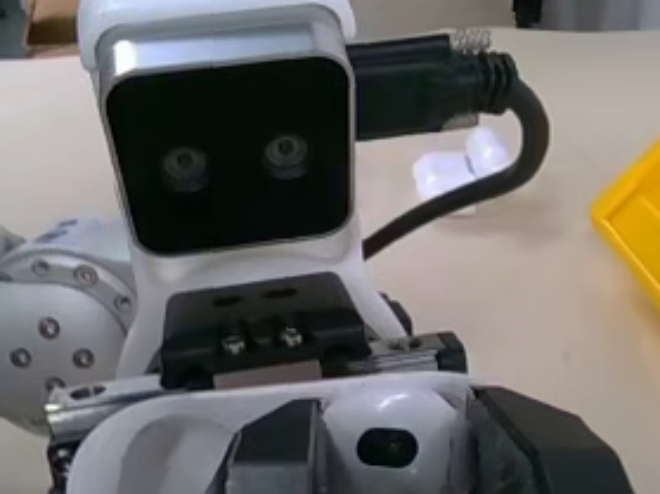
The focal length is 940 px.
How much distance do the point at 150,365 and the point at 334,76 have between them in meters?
0.064

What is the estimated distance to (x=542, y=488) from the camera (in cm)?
7.3

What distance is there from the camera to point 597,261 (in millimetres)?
451

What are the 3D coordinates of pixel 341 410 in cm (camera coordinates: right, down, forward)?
(0.1, 1.7, 9.8)

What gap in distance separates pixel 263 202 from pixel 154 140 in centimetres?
2.2

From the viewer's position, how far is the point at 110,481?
110 millimetres

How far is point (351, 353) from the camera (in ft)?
0.503

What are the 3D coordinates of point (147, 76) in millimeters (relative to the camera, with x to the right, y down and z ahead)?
(-27, -25, 143)

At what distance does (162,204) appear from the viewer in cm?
15.8

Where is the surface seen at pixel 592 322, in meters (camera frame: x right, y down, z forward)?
(0.114, 0.033, 0.402)

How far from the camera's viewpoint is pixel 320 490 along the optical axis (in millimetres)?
77

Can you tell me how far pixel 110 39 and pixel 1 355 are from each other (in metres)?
0.125

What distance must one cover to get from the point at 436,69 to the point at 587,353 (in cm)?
24.0

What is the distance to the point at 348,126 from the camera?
15.8 centimetres

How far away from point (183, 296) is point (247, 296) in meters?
0.011

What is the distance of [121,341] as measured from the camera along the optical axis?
244mm

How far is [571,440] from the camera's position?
81mm

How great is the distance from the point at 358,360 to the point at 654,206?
0.309 m
